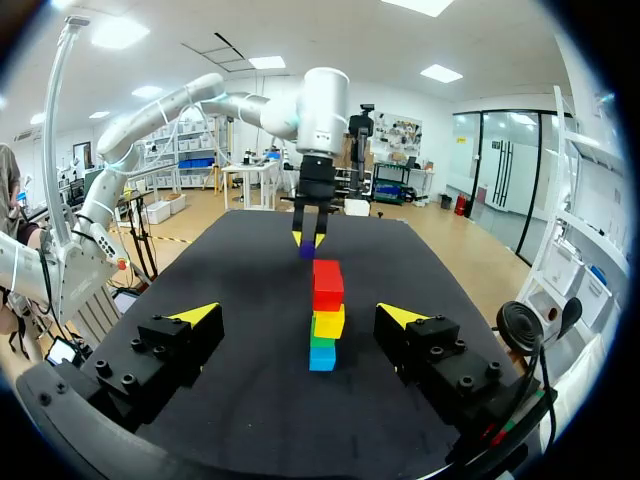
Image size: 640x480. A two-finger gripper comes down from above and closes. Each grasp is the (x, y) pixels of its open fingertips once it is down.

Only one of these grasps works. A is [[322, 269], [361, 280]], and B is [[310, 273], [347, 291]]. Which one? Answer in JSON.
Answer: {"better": "B", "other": "slips"}

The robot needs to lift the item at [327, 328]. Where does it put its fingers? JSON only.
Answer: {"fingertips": [[303, 297], [347, 298]]}

